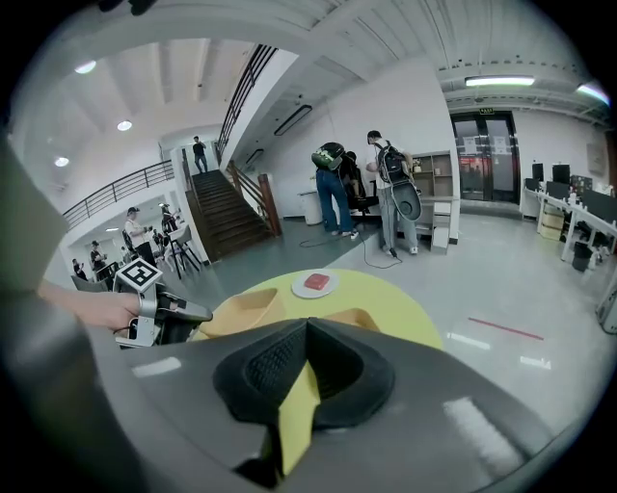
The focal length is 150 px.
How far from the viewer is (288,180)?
3.949 m

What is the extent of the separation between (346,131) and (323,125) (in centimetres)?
59.1

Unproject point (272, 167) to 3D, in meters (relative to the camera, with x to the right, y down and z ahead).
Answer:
(-1.174, -2.584, 4.287)

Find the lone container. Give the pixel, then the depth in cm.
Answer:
[359, 316], 28.2 cm

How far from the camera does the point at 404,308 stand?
0.949 feet

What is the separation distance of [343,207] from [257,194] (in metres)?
2.045

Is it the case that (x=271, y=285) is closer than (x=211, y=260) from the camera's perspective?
Yes

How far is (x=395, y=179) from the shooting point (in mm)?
1397

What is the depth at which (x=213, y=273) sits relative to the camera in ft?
5.991

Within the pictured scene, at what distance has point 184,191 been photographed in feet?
5.891

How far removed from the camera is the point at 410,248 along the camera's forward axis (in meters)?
1.672

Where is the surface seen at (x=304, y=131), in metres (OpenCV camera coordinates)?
(-0.102, -2.647, 2.816)

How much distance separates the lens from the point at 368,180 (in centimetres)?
227.4

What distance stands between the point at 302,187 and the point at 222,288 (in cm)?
309.8

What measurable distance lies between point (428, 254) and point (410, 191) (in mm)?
886

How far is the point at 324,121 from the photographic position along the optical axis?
2.363 meters

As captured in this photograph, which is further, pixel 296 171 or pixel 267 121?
pixel 296 171

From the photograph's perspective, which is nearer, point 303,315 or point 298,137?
point 303,315
